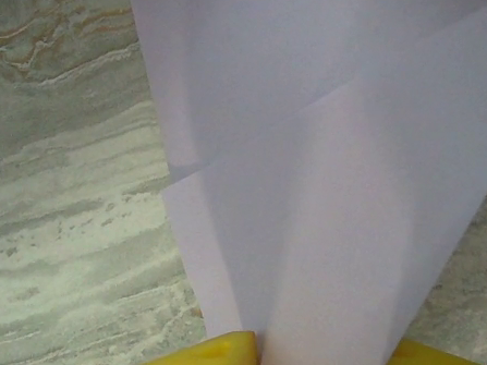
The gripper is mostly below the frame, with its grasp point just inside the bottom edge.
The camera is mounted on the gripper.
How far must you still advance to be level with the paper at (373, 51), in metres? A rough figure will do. 0.04 metres
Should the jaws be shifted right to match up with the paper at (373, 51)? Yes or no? Yes
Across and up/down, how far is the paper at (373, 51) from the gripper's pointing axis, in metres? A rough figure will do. Right by 0.02 metres and up by 0.06 metres
